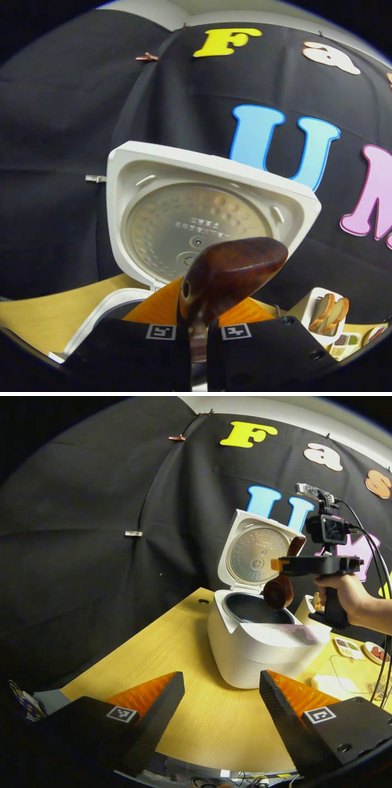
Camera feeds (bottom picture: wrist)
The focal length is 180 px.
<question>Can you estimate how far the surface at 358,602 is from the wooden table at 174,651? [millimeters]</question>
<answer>410 mm</answer>
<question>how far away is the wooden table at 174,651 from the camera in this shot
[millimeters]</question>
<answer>415 mm</answer>
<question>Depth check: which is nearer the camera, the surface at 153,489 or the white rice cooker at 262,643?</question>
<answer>the white rice cooker at 262,643</answer>
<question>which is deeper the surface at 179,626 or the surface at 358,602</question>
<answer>the surface at 179,626</answer>
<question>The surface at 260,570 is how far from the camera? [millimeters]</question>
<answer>494 mm</answer>
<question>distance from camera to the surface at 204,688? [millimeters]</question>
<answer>321 mm</answer>
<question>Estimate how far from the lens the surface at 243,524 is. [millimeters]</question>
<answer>401 mm</answer>
